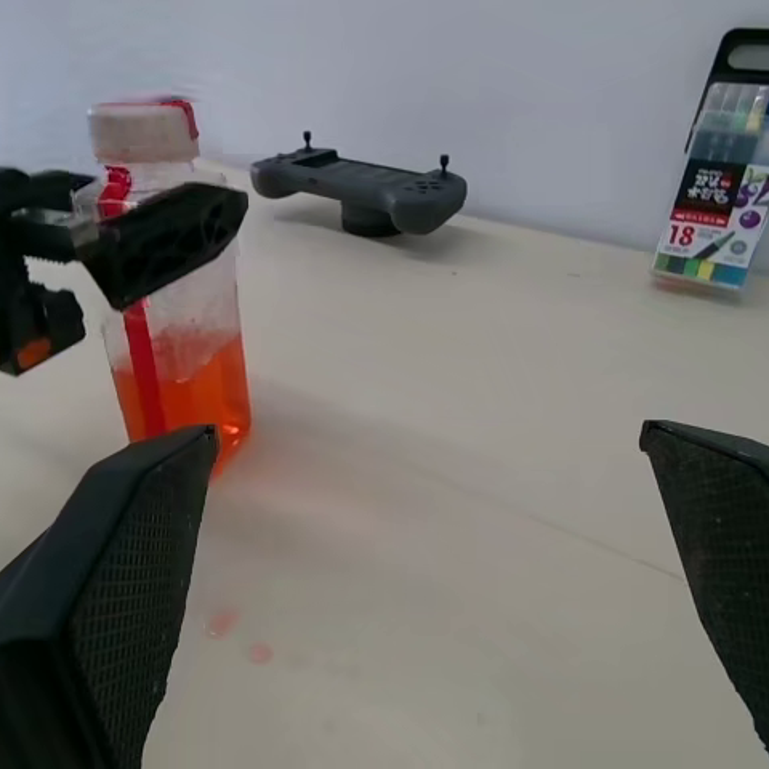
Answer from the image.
**Question:** Width across the cap located at column 149, row 128, please. Answer in metres.
**Answer:** 0.021

**Question:** How long is the cap located at column 149, row 128 from one end to the other (metres)?
**Answer:** 0.035

**Question:** What's the z-distance of the cap located at column 149, row 128 from the camera (metres)?
**Answer:** 0.212

**Question:** How much distance separates the camera from the bottle located at column 175, row 351 (metres)?
**Answer:** 0.250

